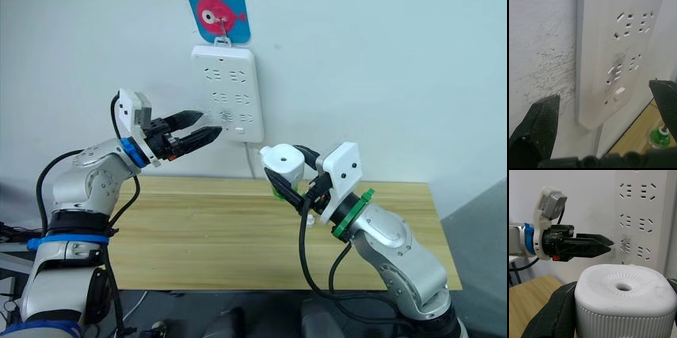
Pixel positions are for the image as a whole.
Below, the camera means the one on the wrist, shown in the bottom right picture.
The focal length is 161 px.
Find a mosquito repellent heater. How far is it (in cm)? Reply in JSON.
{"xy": [625, 306], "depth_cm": 7.1}
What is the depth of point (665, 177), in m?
0.155
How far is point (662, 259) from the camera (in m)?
0.204
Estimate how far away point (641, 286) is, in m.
0.093
